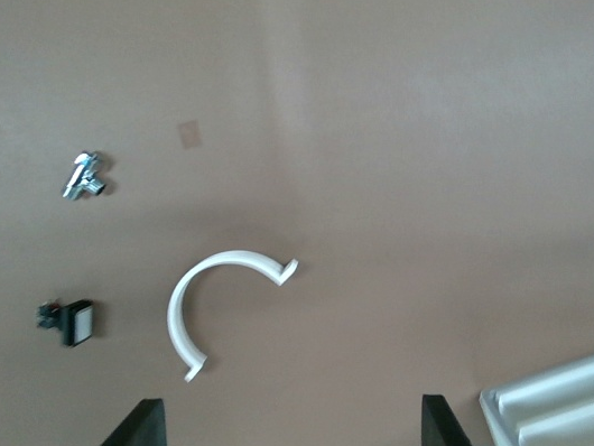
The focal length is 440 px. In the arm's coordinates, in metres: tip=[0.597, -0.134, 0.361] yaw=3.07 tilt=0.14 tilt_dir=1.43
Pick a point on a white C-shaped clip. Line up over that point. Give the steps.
White C-shaped clip: pixel (270, 269)
Where the gripper would land: (317, 224)
Error right in the picture ≈ -0.056 m
Error up in the picture ≈ -0.050 m
Picture right, in the arm's axes = (cos(yaw), sin(yaw)) = (cos(3.07), sin(3.07)) = (-0.997, 0.072)
Picture up, in the arm's axes = (-sin(yaw), cos(yaw)) = (-0.072, -0.997)
Move = error right · picture right + error up · picture up = -0.056 · (-0.997, 0.072) + (-0.050) · (-0.072, -0.997) = (0.059, 0.046) m
Target = tip + move = (0.597, -0.134) + (0.059, 0.046) = (0.656, -0.088) m
Distance to move = √(0.059² + 0.046²) = 0.075 m
Lined up before moving (within 0.02 m)? 0.075 ≥ 0.02, so no
